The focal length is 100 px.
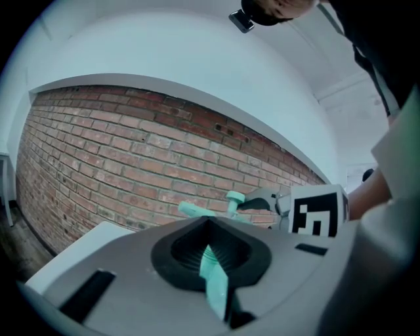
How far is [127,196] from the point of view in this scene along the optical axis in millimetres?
368

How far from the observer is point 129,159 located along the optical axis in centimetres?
38.1

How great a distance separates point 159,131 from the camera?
16.81 inches

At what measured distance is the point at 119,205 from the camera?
352 millimetres

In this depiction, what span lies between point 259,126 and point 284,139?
193mm

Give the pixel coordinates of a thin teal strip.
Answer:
(214, 285)

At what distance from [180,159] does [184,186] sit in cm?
12.4

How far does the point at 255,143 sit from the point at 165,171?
55.0 cm

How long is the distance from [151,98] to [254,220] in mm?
930

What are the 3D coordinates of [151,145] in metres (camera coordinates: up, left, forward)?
(0.107, 0.265, 0.415)

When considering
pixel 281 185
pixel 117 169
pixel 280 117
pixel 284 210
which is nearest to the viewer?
pixel 284 210

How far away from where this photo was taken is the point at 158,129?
42.7 cm

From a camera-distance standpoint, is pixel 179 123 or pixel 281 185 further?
pixel 281 185

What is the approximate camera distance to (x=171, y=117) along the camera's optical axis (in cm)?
44.5

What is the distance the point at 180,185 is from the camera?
44.6cm

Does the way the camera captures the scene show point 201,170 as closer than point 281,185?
Yes

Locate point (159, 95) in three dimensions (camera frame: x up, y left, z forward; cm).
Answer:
(39.6, 26.6, 42.7)

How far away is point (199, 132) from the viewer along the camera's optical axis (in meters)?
0.49
